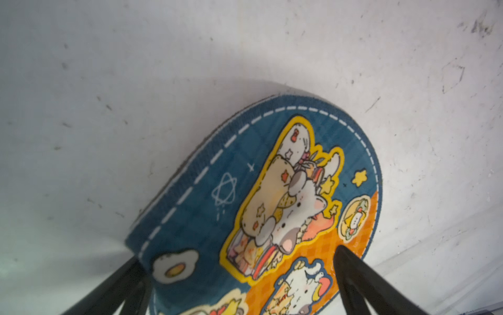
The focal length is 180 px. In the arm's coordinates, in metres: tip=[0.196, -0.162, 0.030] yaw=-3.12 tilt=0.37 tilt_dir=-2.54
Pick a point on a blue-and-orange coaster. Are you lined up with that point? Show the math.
Blue-and-orange coaster: at (275, 194)
Where the gripper would land: (245, 246)
Error right in the image ~ 0.019 m
Error up in the image ~ 0.027 m
Image right, in the arm's axes = (cos(yaw), sin(yaw)) = (cos(-3.12), sin(-3.12)) = (-1.000, -0.022)
Image up, in the arm's axes = (-sin(yaw), cos(yaw)) = (0.022, -1.000)
Move = error right * image right + error up * image up = 0.019 * (-1.000, -0.022) + 0.027 * (0.022, -1.000) = (-0.018, -0.027) m
Target = tip + move = (0.196, -0.162) + (-0.018, -0.027) = (0.178, -0.189) m
Length of the move = sqrt((-0.018)**2 + (-0.027)**2) = 0.032 m
Lined up (within 0.02 m)? 0.032 >= 0.02, so no
